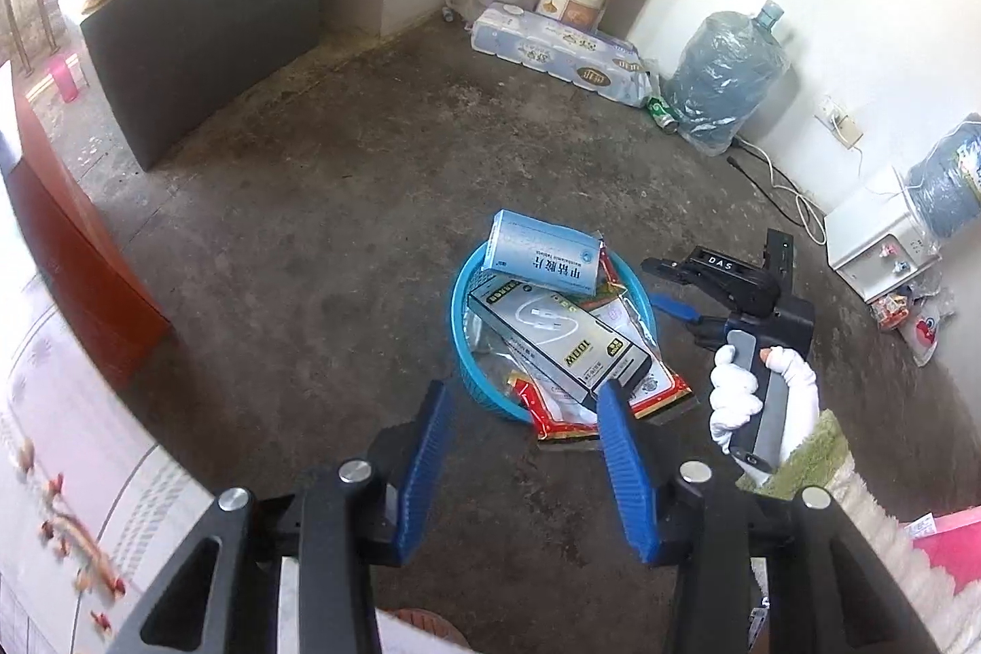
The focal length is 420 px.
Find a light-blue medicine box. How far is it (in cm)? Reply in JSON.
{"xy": [543, 255], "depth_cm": 48.0}
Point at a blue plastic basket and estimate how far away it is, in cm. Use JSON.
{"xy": [458, 305], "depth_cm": 45.0}
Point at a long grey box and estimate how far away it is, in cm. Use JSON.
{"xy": [559, 340], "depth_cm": 45.9}
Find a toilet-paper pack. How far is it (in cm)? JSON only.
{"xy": [559, 54], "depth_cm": 96.9}
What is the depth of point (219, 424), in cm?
48.4
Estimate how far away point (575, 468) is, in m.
0.619
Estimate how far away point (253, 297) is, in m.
0.581
